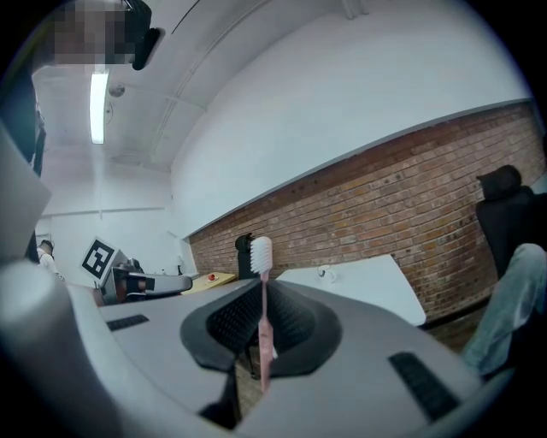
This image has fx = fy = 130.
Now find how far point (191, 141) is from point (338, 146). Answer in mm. ~2173 millimeters
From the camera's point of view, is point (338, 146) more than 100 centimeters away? no
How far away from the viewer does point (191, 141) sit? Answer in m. I'd estimate 1.730 meters.
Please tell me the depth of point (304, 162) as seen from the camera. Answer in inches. That's 31.4 inches.
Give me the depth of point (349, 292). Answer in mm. Looks like 486 millimeters.
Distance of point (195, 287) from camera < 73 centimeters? no
